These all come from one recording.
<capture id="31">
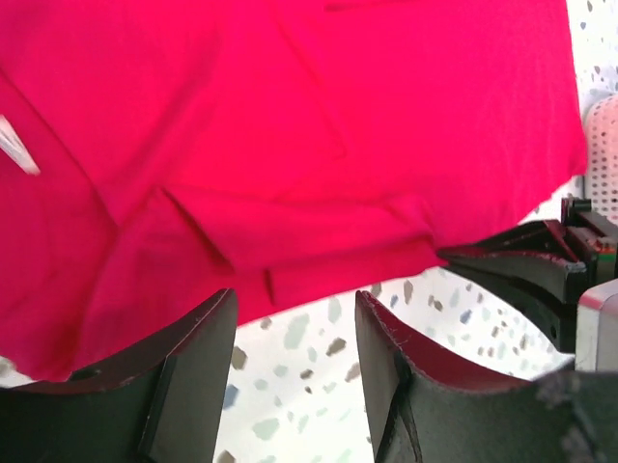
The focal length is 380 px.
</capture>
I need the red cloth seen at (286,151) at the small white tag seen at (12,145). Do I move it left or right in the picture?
left
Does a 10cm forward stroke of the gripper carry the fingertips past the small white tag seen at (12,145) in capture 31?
yes
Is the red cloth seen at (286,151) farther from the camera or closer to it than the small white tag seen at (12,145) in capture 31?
farther
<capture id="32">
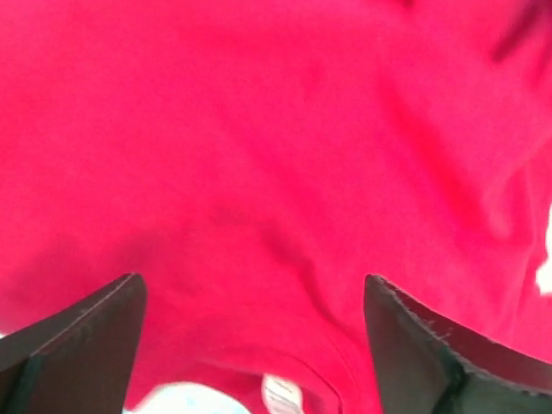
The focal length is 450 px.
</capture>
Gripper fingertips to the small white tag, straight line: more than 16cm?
no
